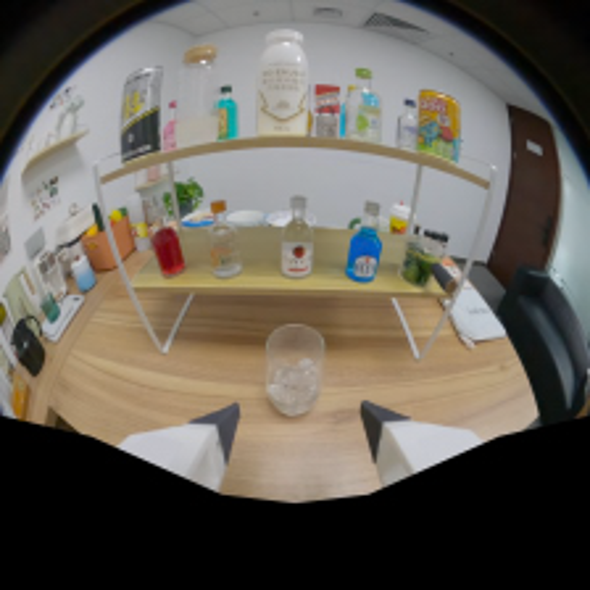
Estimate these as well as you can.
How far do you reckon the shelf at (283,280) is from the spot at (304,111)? about 199 mm
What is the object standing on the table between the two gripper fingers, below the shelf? A clear glass with ice
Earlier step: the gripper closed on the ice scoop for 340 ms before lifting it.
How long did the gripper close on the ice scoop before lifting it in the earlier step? 340 ms
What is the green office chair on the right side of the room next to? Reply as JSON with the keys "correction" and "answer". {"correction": "The chair on the right is black, not green.", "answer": "It is next to the wooden table."}
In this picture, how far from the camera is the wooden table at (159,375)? about 336 mm
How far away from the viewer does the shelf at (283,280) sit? about 285 mm
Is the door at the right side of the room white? No, the door is dark brown.
